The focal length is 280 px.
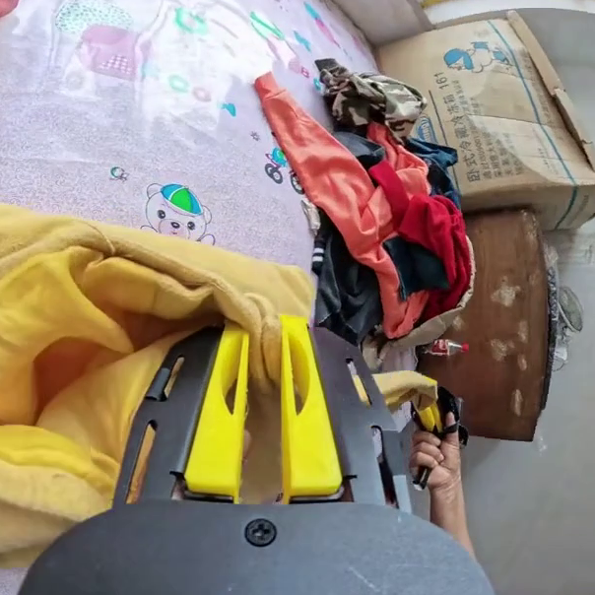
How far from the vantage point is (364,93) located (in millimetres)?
629

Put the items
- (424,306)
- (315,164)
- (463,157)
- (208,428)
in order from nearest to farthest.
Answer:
(208,428) → (315,164) → (424,306) → (463,157)

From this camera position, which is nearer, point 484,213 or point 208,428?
point 208,428

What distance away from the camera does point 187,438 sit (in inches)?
2.52

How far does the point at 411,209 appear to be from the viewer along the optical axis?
2.127ft

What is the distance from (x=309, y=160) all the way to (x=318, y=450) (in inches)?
24.01

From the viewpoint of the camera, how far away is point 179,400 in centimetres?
7.5

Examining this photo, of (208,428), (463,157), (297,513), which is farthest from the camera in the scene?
(463,157)

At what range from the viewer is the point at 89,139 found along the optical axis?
0.249 m

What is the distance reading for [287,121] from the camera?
1.755ft

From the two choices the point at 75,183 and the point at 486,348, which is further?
the point at 486,348

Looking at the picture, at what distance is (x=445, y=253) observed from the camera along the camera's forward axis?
26.23 inches

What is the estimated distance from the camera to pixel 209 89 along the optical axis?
402 mm

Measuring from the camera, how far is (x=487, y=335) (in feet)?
3.526

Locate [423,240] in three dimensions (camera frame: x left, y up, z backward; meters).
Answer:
(-0.320, 0.145, -0.670)

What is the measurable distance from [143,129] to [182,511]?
1.410ft

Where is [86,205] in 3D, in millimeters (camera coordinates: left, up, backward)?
(238, 114, -251)

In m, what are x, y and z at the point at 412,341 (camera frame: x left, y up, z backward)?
(-0.350, -0.125, -0.805)

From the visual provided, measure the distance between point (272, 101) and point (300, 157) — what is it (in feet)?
0.436

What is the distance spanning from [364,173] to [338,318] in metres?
0.351

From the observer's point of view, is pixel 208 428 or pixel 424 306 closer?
pixel 208 428

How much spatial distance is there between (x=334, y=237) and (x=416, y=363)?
0.860 metres

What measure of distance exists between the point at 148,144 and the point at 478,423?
4.884 feet
